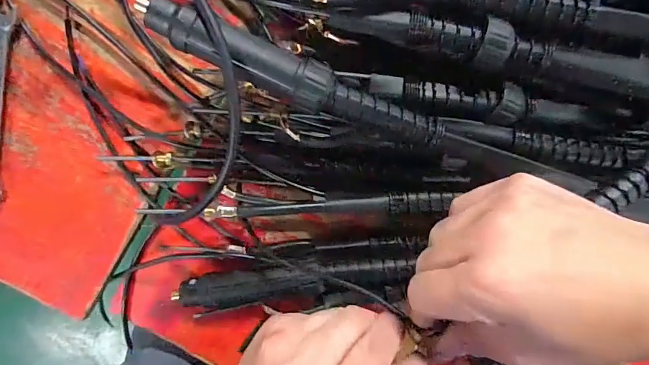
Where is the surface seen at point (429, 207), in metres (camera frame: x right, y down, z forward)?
(0.075, 0.017, 0.309)

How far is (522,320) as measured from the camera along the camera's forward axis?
7.55 inches

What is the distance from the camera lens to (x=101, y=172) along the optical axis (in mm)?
341

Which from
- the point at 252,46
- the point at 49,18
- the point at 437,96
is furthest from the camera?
the point at 49,18

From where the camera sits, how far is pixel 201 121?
319 millimetres

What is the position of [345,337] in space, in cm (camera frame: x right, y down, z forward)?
(1.2, 8.6, 24.2)

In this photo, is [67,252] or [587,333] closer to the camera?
[587,333]

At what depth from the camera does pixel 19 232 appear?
1.145ft

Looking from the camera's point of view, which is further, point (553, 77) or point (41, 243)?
point (41, 243)

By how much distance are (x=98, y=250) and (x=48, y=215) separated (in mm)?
47

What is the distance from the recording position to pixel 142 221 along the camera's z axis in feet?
1.16

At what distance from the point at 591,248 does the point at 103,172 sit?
329 millimetres

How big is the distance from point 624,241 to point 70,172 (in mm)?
366

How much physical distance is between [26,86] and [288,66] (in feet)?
0.73

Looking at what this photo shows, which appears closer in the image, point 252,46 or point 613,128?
point 252,46

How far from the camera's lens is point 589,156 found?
291 mm

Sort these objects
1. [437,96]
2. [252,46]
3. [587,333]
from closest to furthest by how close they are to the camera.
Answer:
[587,333]
[252,46]
[437,96]

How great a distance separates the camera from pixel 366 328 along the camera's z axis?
0.25 m

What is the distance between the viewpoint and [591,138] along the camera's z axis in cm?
29.6

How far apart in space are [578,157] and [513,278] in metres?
0.15

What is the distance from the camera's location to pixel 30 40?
1.086ft

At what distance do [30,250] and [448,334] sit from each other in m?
0.33

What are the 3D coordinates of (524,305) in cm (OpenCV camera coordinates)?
(8.8, 5.4, 18.9)
